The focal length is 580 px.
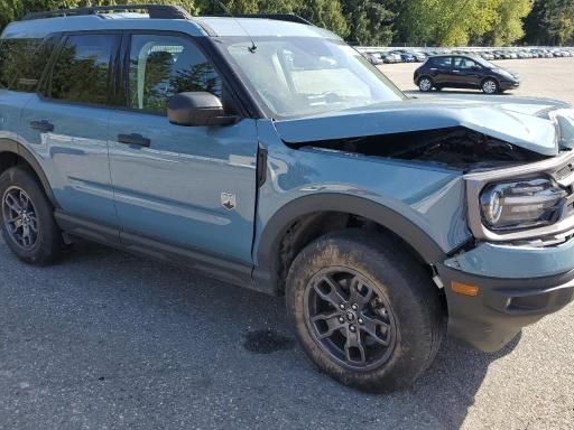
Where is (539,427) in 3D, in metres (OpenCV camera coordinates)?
(1.18, 0.99, 2.67)

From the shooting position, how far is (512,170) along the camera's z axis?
246 centimetres

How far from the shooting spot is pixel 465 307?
2501 millimetres

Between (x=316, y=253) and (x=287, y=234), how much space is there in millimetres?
282

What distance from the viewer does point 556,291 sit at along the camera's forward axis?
7.99 ft

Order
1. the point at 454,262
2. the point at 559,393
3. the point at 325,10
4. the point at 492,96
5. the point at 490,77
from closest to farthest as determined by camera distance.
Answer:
the point at 454,262 < the point at 559,393 < the point at 492,96 < the point at 490,77 < the point at 325,10

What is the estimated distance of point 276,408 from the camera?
2890 millimetres

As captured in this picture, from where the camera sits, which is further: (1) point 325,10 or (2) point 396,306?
(1) point 325,10

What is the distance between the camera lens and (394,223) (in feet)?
8.55

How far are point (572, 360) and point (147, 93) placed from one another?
3.00 meters

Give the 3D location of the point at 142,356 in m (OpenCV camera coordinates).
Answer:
(-0.83, 0.82, 3.37)

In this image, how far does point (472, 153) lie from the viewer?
2.85m

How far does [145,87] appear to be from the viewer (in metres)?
3.69

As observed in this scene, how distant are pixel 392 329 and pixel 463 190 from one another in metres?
0.79

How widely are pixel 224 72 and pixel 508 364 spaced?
7.50 feet

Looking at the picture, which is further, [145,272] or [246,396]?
[145,272]

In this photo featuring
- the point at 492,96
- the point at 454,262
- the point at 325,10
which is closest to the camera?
the point at 454,262

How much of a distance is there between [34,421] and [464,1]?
213 ft

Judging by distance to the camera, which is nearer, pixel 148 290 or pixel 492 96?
pixel 492 96

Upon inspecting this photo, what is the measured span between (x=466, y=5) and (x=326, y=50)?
6278cm

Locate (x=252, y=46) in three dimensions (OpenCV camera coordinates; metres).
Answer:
(-0.21, -1.02, 3.46)

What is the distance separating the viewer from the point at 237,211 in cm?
322

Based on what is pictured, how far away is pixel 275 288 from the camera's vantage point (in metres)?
3.23
